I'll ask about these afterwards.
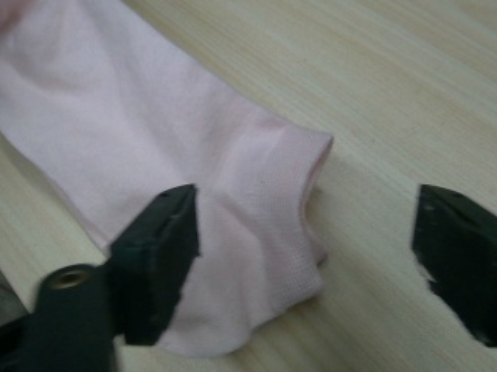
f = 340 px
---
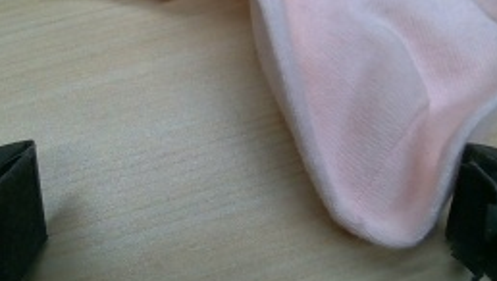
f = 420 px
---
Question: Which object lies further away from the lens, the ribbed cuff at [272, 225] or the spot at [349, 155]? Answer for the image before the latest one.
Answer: The spot at [349, 155].

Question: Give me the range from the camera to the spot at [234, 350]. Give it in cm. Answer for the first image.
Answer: ~12.2 cm.

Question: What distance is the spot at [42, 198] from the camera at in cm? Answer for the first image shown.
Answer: ~15.8 cm.

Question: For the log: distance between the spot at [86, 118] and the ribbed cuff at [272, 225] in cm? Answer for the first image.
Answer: ~10.1 cm.

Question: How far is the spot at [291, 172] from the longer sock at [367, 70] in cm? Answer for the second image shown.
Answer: ~3.1 cm.

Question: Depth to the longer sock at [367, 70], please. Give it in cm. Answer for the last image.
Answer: ~10.5 cm.

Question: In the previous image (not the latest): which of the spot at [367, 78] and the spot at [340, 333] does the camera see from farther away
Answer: The spot at [367, 78].

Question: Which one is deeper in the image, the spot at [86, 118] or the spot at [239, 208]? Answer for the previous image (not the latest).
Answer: The spot at [86, 118].

